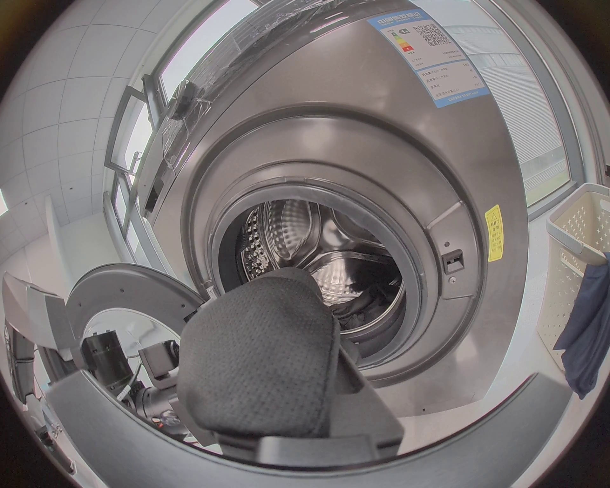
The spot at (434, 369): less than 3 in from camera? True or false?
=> false
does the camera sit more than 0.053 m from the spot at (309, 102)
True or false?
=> true
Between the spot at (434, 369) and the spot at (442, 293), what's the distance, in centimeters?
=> About 15.9 cm apart.
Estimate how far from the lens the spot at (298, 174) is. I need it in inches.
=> About 6.1 in from the camera.
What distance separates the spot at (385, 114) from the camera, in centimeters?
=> Looks like 10.3 cm.
